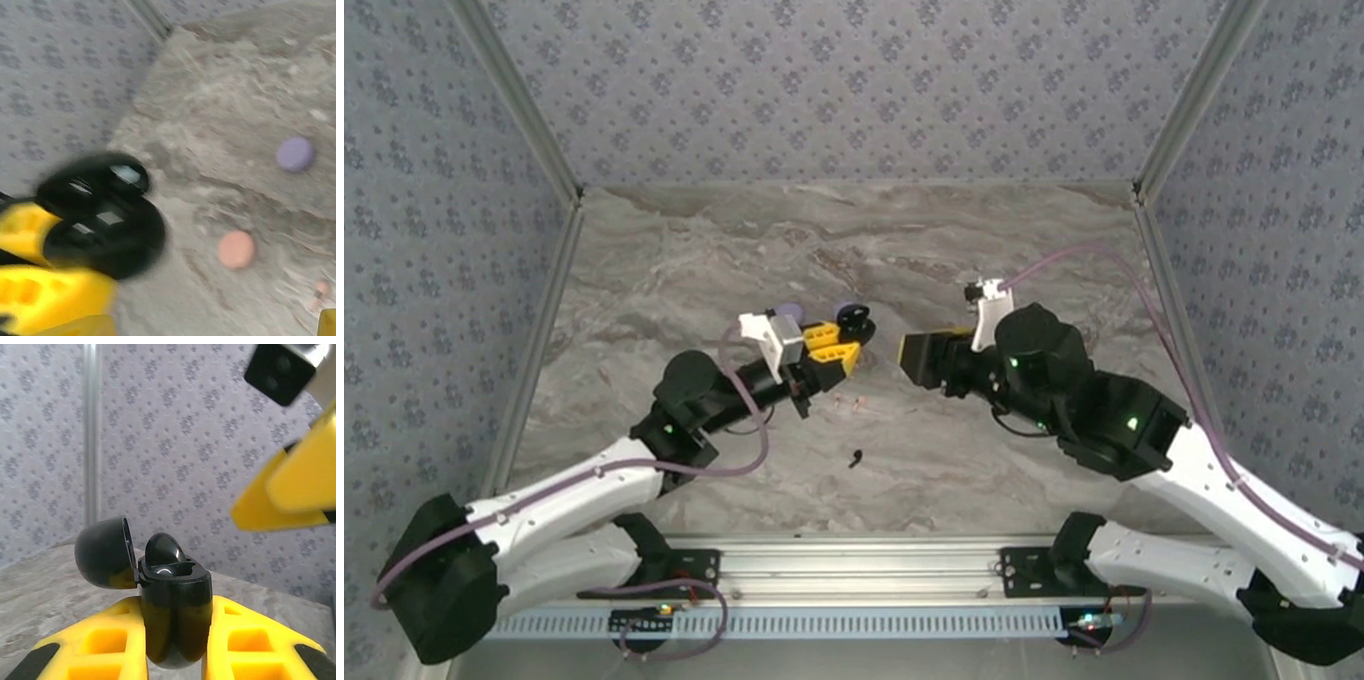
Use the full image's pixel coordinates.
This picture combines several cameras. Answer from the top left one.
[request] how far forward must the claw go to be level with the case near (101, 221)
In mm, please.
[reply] 52 mm
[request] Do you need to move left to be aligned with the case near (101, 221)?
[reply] yep
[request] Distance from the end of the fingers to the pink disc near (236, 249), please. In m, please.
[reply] 0.381 m
